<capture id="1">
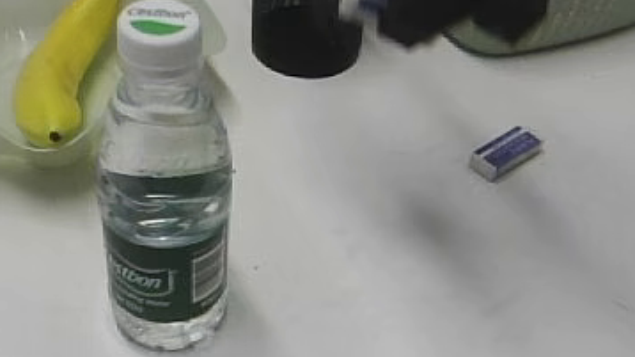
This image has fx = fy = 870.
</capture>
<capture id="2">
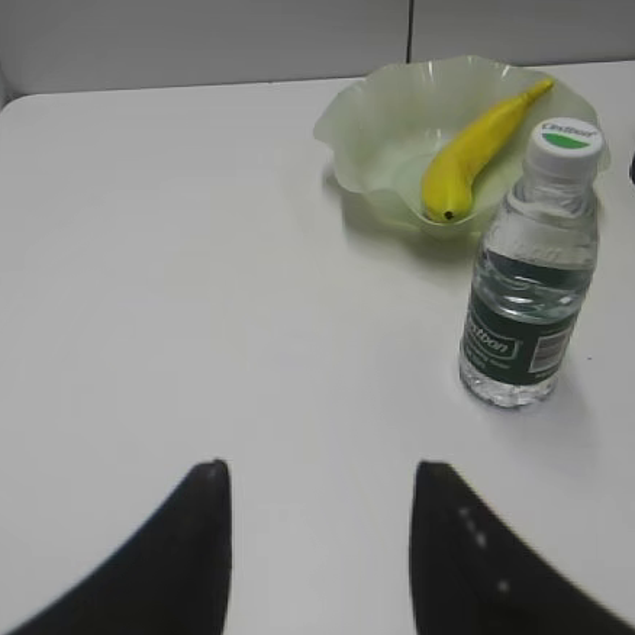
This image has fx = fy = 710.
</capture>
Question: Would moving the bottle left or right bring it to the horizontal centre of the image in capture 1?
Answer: Right.

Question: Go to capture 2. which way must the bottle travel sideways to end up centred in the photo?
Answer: Left.

